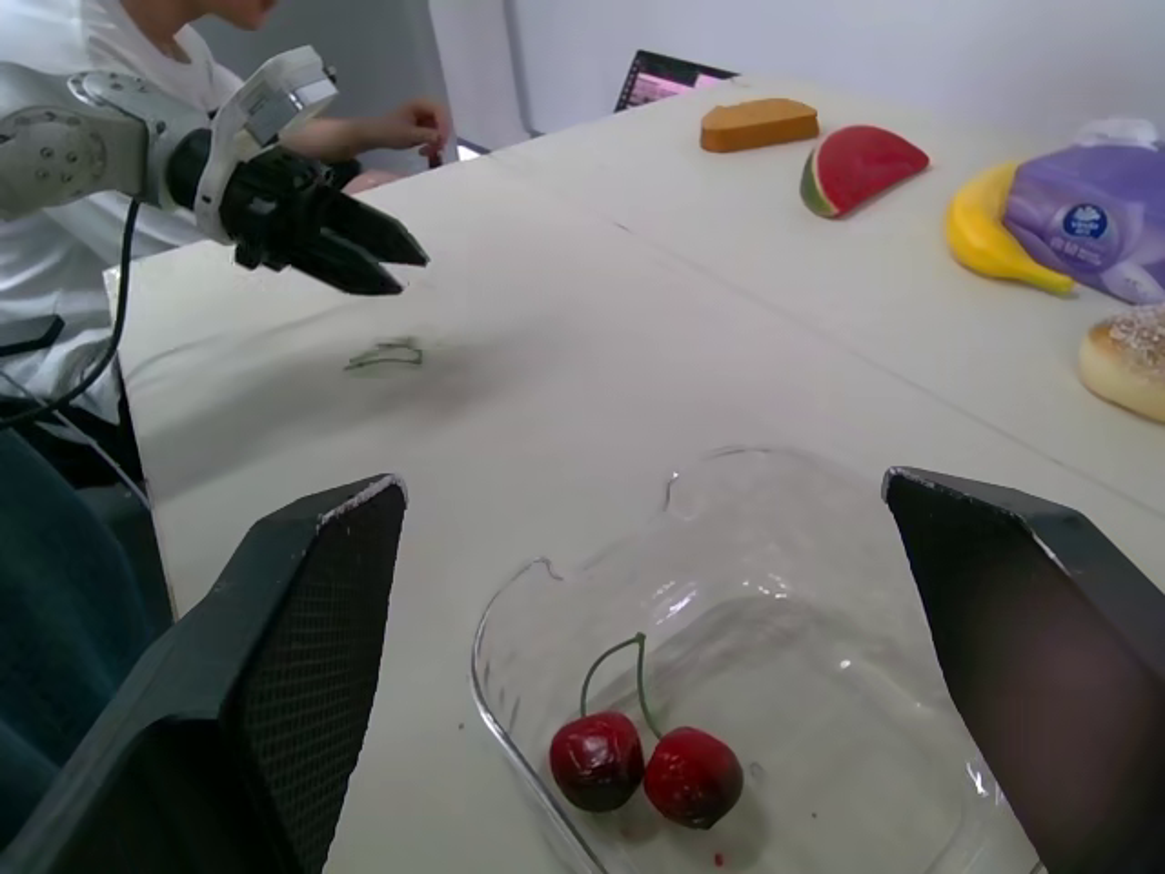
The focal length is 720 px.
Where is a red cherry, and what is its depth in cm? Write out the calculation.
Position in the image: (694, 783)
Edge pixels: (652, 758), (735, 800)
Span in the image = sqrt((735 - 652)^2 + (800 - 758)^2) = 93 px
Physical span ≈ 2.9 cm
Distance from the camera = focal length * physical span / span in the image = 720 * 2.9 / 93 = 22.5 cm
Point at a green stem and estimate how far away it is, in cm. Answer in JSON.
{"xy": [641, 638], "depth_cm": 28.9}
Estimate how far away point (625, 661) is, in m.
0.281
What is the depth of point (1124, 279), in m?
0.425
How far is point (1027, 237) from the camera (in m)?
0.468
